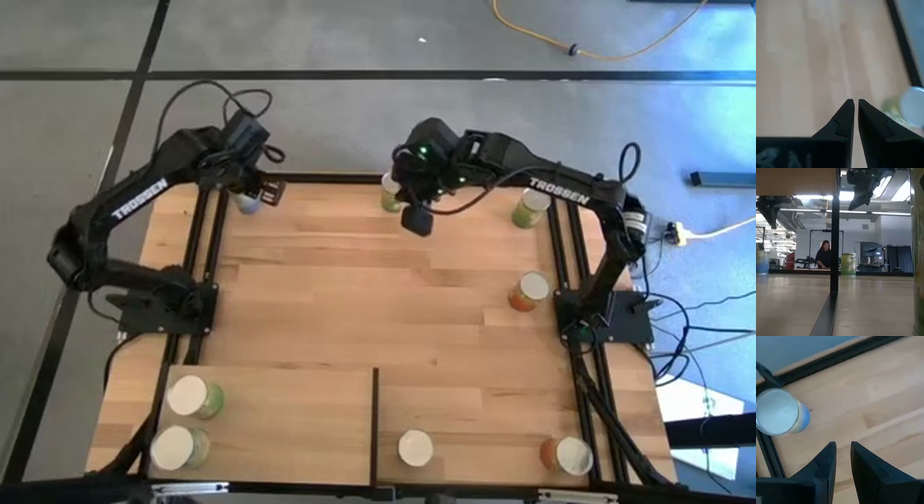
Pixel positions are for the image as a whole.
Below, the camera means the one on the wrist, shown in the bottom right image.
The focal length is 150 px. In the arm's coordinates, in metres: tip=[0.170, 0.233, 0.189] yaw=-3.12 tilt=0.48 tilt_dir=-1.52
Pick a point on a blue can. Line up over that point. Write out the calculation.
Blue can: at (778, 412)
Where the gripper would land: (834, 443)
Gap right in the picture ≈ -0.084 m
Gap up in the picture ≈ 0.046 m
Picture right, in the arm's axes = (cos(yaw), sin(yaw)) = (cos(-3.12), sin(-3.12)) = (-1.000, -0.022)
Picture up, in the arm's axes = (-sin(yaw), cos(yaw)) = (0.022, -1.000)
Move = gap right × picture right + gap up × picture up = -0.084 × (-1.000, -0.022) + 0.046 × (0.022, -1.000) = (0.085, -0.044) m
Target = tip + move = (0.170, 0.233) + (0.085, -0.044) = (0.255, 0.189) m
Length of the move = √(0.085² + (-0.044)²) = 0.096 m
Already lined up (within 0.02 m)? 0.096 ≥ 0.02, so no
